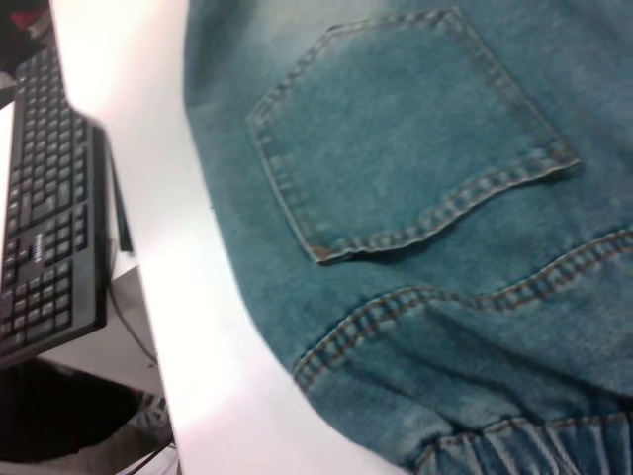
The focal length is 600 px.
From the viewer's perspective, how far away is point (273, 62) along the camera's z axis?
12.96 inches

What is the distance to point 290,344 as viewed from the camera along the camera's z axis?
0.754ft

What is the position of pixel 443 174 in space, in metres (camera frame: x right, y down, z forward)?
(0.051, -0.027, 0.253)

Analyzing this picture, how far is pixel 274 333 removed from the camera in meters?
0.238

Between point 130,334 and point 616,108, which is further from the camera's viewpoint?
point 130,334

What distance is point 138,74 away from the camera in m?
0.386

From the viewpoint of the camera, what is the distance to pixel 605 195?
8.77 inches

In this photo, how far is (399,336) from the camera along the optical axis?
0.213m

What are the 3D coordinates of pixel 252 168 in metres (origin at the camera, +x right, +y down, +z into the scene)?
(-0.035, -0.035, 0.298)

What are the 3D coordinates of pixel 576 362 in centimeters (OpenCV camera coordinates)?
(8.5, 4.1, 20.3)

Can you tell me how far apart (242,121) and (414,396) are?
176 millimetres

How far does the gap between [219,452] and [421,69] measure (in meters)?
0.195

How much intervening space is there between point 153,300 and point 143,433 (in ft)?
3.203

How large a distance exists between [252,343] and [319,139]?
103 millimetres

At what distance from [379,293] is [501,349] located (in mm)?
47

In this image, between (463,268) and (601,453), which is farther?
(463,268)

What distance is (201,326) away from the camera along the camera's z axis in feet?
0.920

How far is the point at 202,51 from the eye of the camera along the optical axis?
1.162 feet

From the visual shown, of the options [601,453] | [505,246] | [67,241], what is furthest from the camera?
[67,241]

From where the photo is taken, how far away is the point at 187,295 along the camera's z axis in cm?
29.2

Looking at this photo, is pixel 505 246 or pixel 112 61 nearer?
pixel 505 246

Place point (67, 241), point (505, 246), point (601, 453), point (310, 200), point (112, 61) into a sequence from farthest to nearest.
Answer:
1. point (67, 241)
2. point (112, 61)
3. point (310, 200)
4. point (505, 246)
5. point (601, 453)
